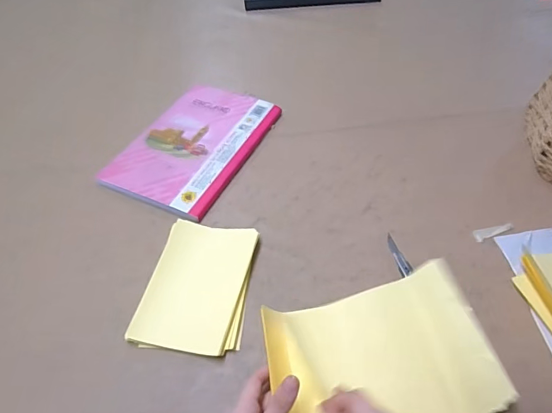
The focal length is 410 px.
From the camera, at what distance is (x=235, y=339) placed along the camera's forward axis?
469 millimetres

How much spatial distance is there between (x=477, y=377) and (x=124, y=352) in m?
0.374

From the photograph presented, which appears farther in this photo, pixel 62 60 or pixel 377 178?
pixel 62 60

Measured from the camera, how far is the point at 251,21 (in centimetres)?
88.8

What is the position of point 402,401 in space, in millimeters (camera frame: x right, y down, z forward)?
(129, 198, 409)

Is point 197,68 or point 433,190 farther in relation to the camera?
point 197,68

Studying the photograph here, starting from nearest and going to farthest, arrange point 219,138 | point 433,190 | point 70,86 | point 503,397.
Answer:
point 503,397 < point 433,190 < point 219,138 < point 70,86

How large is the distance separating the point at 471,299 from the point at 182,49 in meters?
0.700

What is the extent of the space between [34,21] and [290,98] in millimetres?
489

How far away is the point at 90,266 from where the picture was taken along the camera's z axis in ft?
1.807

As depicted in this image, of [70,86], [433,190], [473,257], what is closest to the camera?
[473,257]

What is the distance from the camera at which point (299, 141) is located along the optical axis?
0.656 metres

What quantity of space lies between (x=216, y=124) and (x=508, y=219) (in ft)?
1.507

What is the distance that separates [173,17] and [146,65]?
0.157 metres

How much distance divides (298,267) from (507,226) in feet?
0.938

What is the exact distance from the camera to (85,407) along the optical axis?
1.469 feet

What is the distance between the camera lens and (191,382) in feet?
1.466

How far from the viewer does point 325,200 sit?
1.922ft

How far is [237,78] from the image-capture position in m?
0.794

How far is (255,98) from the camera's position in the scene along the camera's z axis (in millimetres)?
702

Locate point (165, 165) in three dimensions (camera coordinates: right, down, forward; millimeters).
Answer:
(-159, -60, 623)

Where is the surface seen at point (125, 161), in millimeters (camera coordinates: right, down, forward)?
(-218, -67, 632)
